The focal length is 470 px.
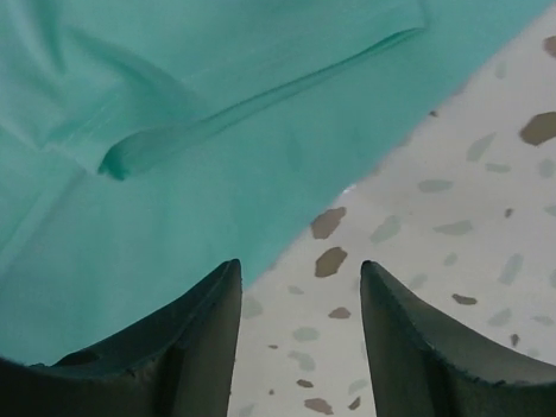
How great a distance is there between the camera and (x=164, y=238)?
0.225 meters

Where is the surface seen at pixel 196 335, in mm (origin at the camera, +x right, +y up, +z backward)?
(-15, -23, -86)

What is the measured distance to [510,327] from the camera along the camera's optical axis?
24.7cm

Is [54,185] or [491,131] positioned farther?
[54,185]

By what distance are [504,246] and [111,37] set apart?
7.72 inches

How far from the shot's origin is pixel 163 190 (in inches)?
8.33

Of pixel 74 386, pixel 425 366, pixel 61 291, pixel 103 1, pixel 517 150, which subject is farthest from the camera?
pixel 61 291

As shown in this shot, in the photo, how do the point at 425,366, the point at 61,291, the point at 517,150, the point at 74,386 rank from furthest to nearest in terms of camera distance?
the point at 61,291
the point at 517,150
the point at 425,366
the point at 74,386

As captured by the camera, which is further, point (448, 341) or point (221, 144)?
point (221, 144)

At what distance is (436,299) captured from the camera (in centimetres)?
23.9

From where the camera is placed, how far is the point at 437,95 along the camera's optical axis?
0.185 m

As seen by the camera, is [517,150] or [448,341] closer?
[448,341]

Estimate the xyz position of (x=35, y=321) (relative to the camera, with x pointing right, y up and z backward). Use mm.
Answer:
(-129, -60, -254)

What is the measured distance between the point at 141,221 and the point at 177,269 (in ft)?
0.100

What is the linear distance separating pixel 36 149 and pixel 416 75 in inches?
6.25

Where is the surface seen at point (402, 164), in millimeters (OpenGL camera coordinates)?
(54, 19, -201)

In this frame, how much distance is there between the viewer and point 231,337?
0.125 m

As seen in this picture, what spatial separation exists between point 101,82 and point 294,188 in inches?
3.51

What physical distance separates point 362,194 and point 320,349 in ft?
0.330

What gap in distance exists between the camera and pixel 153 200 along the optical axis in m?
0.214

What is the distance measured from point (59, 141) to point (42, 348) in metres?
0.132

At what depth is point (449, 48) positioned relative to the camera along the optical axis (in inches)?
6.93

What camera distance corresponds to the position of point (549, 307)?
0.240 m
